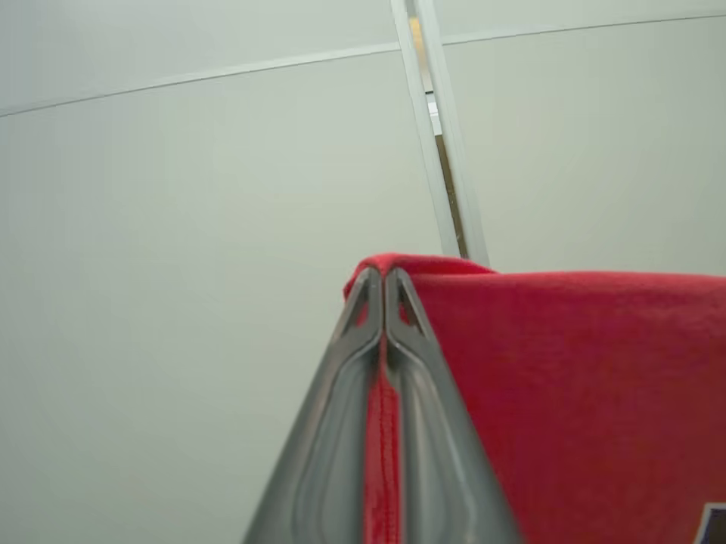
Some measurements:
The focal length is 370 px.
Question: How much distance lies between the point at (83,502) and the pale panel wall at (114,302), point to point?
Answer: ~36.6 centimetres

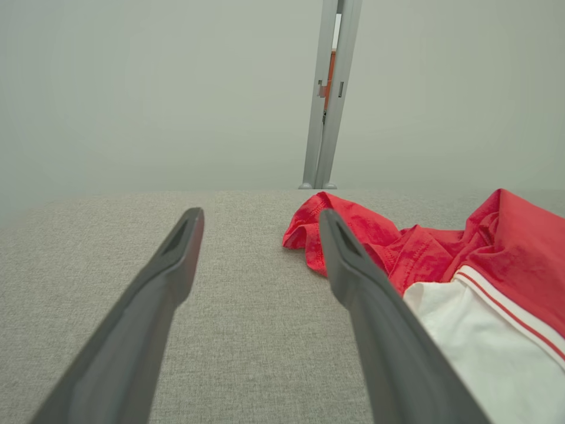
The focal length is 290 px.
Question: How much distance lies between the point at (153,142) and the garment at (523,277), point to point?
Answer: ~69.4 centimetres

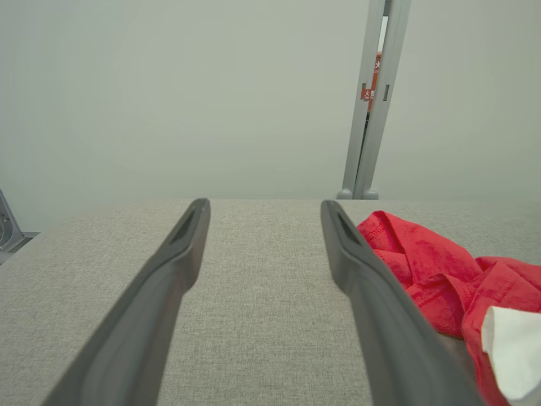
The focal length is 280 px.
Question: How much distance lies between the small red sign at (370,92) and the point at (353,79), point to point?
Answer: ~4.9 centimetres

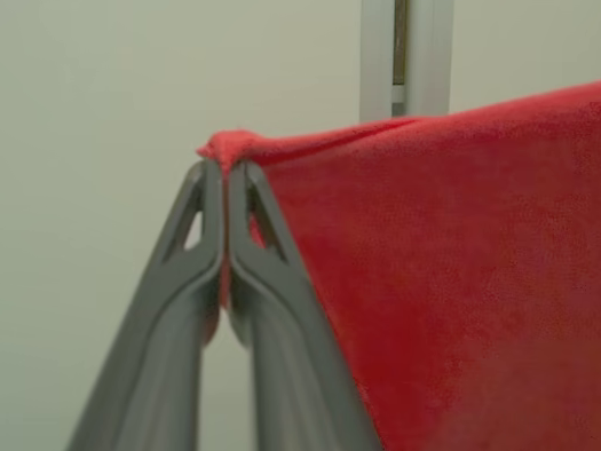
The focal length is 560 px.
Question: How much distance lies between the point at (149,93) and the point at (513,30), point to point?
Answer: ~33.5 centimetres

